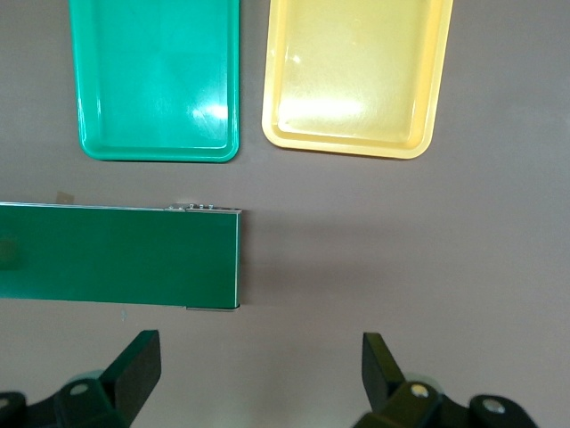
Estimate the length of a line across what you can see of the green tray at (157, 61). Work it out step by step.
True size ≈ 25.1 cm
Edge pixels: (76, 81), (238, 81)
Apparent size = 238 − 76 = 162 px
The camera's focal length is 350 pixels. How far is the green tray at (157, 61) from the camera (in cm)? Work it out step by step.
Distance = focal length × true size / apparent size = 350 × 25.1 / 162 = 54.2 cm
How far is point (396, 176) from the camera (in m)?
0.57
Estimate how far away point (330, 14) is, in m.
0.53
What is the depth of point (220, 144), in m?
0.56
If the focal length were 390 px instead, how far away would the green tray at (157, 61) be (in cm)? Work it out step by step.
Distance = focal length × true size / apparent size = 390 × 25.1 / 162 = 60.4 cm
